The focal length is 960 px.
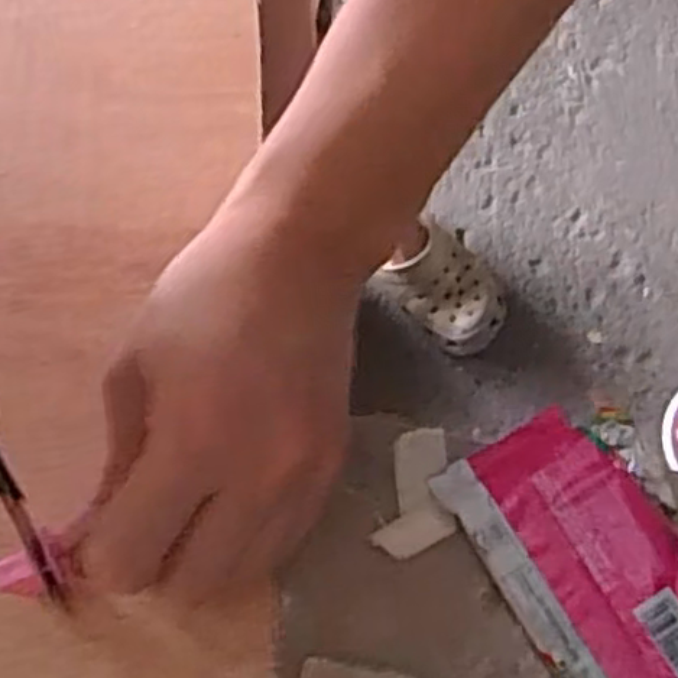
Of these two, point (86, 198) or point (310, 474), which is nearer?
point (310, 474)

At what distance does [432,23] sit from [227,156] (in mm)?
106

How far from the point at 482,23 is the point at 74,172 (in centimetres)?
16.4

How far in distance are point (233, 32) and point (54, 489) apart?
185 millimetres

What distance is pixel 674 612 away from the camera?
11.79 inches

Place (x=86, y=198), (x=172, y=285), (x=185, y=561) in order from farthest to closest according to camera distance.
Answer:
(x=86, y=198)
(x=172, y=285)
(x=185, y=561)

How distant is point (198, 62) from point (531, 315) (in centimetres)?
81.1

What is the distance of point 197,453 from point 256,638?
84mm

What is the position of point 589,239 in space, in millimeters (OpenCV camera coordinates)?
(310, -123, 1170)

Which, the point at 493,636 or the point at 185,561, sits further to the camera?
the point at 493,636

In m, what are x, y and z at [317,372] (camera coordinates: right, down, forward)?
(-0.006, 0.010, 0.295)

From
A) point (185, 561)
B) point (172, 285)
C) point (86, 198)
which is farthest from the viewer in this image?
point (86, 198)

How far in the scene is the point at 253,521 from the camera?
28.4 centimetres

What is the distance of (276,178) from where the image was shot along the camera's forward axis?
1.002 feet

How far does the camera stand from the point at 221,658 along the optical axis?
12.37 inches

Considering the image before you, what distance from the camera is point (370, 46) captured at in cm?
29.6

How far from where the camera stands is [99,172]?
1.210 feet

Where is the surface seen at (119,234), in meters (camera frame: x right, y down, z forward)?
(-0.079, -0.038, 0.358)

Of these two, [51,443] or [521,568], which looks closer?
[521,568]

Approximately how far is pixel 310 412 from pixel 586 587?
4.20 inches

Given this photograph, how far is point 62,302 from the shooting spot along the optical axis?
35.1 centimetres

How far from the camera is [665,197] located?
1.179 metres

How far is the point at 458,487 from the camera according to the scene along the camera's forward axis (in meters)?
0.323
